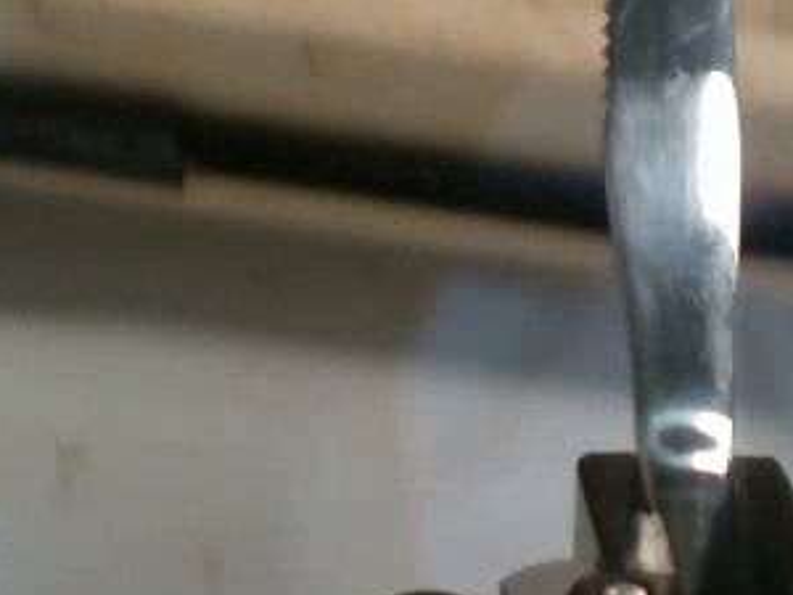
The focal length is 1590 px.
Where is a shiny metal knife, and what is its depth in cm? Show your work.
Location: (672, 109)
Edges: (609, 128), (738, 128)
Size in pixels = 738 - 609 = 129 px
True size: about 1.4 cm
Distance = focal length * true size / size in pixels = 1590 * 1.4 / 129 = 17.3 cm
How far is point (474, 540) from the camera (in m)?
0.392
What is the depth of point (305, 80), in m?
0.330
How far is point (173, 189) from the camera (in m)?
0.370
